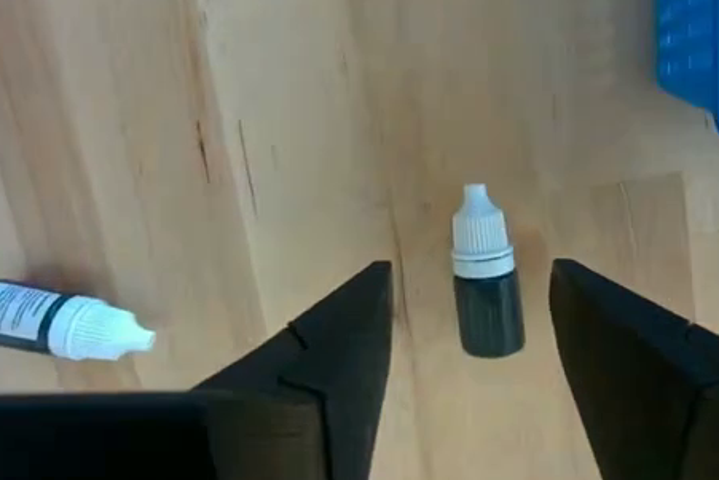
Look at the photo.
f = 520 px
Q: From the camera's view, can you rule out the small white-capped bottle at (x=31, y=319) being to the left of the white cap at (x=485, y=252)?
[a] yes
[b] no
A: [b]
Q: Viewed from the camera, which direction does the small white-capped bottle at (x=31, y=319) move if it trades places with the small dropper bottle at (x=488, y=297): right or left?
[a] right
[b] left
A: [a]
